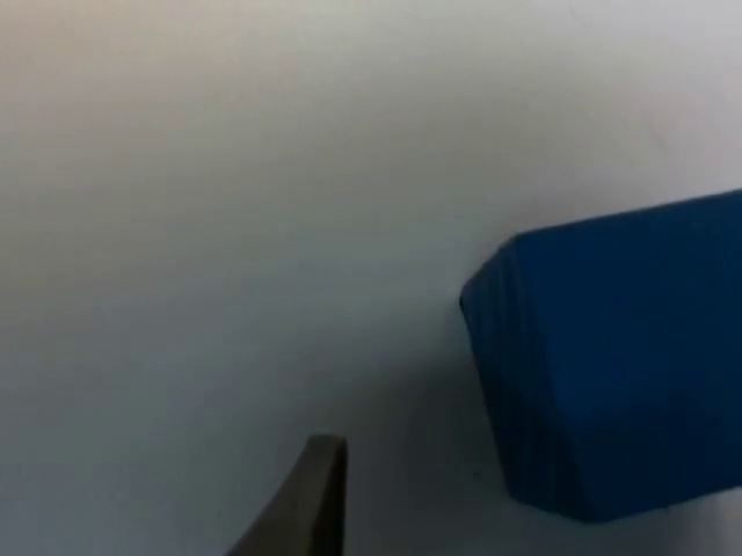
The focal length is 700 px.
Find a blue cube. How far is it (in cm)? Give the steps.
Location: (615, 360)
Edges: (595, 219), (653, 509)
Apparent span = sqrt((653 - 595)^2 + (509 - 219)^2) = 296 px
Real span: about 4.8 cm
Distance = focal length * real span / apparent span = 700 * 4.8 / 296 = 11.4 cm
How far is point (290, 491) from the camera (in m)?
0.093
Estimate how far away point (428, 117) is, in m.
0.181
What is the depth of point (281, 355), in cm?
16.5
